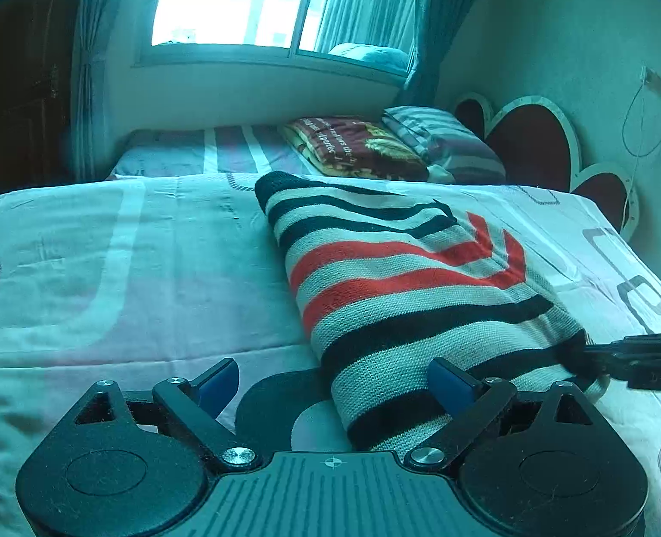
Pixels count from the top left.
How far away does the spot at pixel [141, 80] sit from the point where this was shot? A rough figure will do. 1.2 m
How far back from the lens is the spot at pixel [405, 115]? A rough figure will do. 1.6 m
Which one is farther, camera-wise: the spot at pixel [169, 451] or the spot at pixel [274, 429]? The spot at pixel [274, 429]
